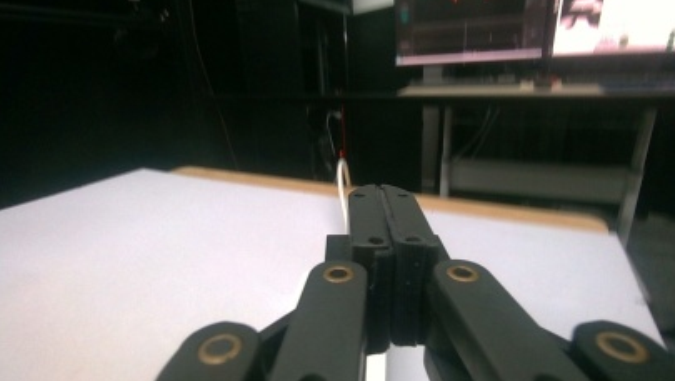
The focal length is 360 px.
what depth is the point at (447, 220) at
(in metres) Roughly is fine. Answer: around 0.45 m
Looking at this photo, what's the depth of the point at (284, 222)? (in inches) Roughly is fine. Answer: around 18 in
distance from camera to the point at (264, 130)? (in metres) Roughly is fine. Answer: around 1.85 m
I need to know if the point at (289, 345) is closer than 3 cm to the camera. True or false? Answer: false
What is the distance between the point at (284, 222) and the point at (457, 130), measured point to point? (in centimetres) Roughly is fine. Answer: around 180 cm
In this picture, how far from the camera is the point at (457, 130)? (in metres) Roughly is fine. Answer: around 2.06 m
